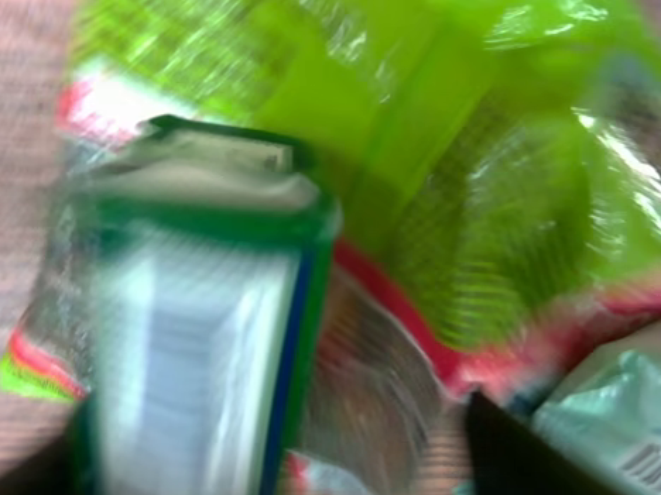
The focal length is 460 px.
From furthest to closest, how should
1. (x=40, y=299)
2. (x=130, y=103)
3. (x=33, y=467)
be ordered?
(x=40, y=299) → (x=130, y=103) → (x=33, y=467)

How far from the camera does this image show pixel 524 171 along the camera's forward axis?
11.6 cm

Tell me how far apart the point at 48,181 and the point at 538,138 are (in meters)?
0.127

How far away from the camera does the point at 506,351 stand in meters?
0.125

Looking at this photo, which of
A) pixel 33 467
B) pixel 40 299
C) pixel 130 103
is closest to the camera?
pixel 33 467

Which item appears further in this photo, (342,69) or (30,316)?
(30,316)

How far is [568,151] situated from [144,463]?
113 mm

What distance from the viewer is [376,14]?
0.107m

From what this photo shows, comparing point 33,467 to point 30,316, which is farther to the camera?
point 30,316

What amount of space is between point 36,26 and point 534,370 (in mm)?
152

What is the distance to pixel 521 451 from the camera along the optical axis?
0.068m

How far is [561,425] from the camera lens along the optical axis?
0.113 m

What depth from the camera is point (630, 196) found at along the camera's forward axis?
0.114 m

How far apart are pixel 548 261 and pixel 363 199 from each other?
0.050 meters

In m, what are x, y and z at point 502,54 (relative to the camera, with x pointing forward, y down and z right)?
(0.113, -0.047, 0.041)

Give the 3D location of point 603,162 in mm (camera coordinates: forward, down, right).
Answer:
(117, -21, 67)

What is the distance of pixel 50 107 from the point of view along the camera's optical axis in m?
0.111

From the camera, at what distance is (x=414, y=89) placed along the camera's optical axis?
4.44 inches

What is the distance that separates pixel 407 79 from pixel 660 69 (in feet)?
0.222

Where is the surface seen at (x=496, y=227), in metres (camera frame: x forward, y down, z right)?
(0.119, -0.005, 0.042)

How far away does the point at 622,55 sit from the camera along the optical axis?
11.6 centimetres
